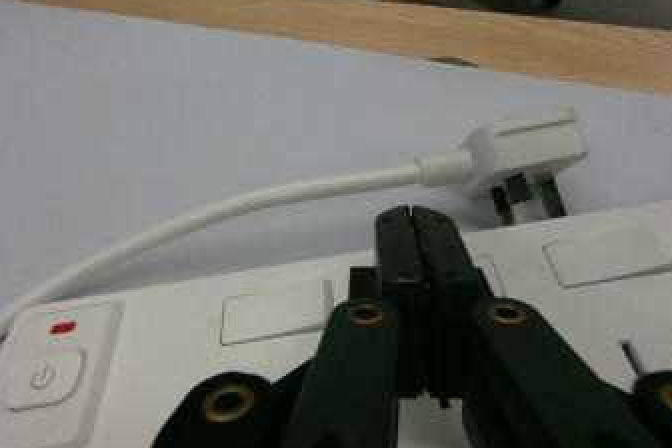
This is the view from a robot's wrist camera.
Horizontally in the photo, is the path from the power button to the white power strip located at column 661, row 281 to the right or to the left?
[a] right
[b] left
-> a
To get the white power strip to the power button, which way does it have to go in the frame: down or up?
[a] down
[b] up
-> a
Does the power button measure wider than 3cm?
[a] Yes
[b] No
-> b
